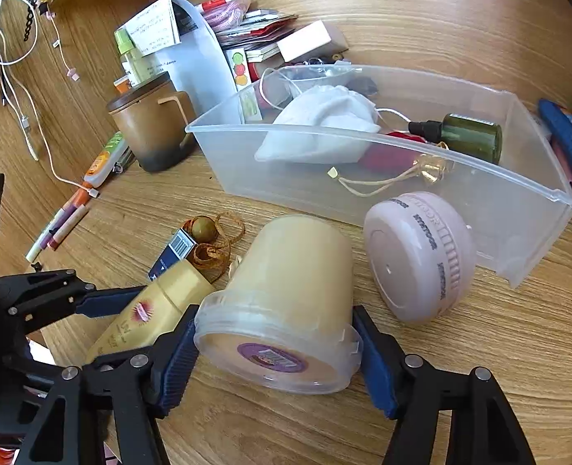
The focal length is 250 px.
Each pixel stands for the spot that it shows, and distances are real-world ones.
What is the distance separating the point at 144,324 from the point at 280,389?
8.4 centimetres

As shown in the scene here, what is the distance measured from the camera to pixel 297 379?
3.62 inches

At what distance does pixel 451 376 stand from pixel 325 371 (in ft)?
0.152

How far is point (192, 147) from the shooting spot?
30.7cm

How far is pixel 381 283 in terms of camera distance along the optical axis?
125 millimetres

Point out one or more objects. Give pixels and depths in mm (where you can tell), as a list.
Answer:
- pink round case (419, 257): 86 mm
- clear plastic bin (361, 171)
- white cloth pouch (320, 121)
- cream-filled clear tub (287, 303)
- wooden desk (523, 347)
- orange cord (208, 253)

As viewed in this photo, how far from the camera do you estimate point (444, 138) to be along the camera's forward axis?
17.9 cm

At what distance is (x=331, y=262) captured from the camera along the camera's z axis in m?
0.102

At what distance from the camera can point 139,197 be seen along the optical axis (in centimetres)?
27.1

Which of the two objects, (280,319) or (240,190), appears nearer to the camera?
(280,319)

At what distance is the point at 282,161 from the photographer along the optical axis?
159 mm

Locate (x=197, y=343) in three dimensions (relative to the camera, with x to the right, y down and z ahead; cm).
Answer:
(-3.5, 4.4, 9.0)

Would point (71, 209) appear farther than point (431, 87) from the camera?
Yes

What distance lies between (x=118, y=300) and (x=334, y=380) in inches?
5.65

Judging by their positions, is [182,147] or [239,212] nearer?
[239,212]

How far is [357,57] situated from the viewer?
30.0cm

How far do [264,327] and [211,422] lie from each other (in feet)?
0.286

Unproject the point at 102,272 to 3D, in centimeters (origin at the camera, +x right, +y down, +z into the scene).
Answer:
(-17.8, 3.7, 19.9)
